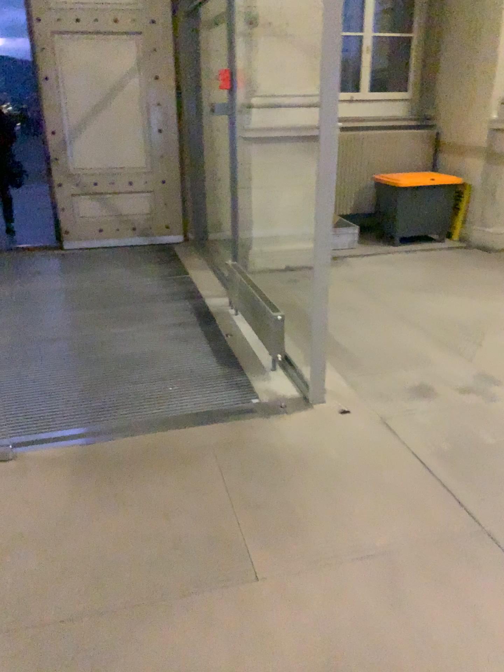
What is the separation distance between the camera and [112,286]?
492cm

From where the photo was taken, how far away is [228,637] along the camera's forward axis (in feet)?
5.60

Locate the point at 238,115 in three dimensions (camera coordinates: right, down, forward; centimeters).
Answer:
(-9, -162, 426)

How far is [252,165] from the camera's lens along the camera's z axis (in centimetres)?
499

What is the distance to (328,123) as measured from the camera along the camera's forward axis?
4.77 metres

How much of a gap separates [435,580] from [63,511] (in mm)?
1420

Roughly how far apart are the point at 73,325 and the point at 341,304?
6.76 ft

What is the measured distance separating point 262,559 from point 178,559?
0.98ft

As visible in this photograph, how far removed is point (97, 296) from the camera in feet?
15.3

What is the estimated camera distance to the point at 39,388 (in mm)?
3217

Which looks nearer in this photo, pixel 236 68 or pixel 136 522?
pixel 136 522

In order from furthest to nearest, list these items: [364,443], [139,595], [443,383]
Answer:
1. [443,383]
2. [364,443]
3. [139,595]

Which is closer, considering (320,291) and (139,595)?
(139,595)

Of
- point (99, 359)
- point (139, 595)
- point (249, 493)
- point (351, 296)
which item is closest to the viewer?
point (139, 595)

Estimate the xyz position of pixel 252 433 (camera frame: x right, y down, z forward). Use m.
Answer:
(0.01, 0.52, 2.77)

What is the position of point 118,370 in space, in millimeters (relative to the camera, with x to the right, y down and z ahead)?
(-811, 253, 3418)

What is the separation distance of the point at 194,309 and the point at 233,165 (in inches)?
45.5

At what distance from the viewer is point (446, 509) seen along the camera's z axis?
223 centimetres

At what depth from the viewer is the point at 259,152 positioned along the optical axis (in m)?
4.98

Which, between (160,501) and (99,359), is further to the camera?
(99,359)

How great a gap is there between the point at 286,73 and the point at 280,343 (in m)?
2.68

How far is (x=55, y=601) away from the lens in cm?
183

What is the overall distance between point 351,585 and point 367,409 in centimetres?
120
